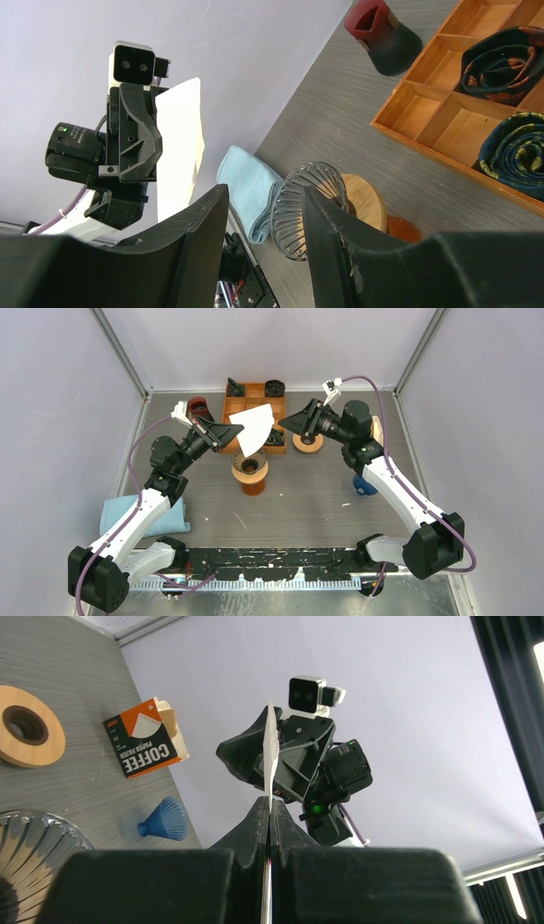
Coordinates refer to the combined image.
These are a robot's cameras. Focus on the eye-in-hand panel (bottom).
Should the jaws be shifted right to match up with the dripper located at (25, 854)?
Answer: No.
